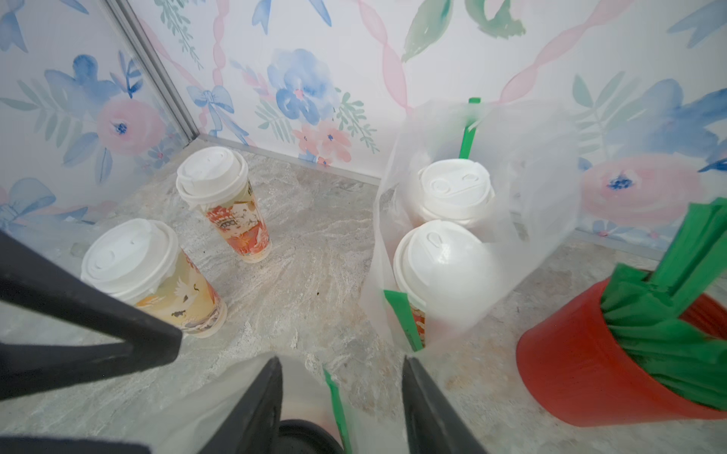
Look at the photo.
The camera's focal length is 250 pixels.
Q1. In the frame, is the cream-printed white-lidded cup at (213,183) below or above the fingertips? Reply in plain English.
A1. The cream-printed white-lidded cup at (213,183) appears above the fingertips in the frame.

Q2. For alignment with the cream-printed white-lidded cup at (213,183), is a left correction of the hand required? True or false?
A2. true

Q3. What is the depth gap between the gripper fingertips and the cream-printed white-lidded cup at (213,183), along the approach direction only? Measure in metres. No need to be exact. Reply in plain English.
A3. 0.24 metres forward.

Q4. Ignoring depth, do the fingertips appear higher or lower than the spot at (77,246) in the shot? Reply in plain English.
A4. In the shot, the fingertips appear lower than the spot at (77,246).

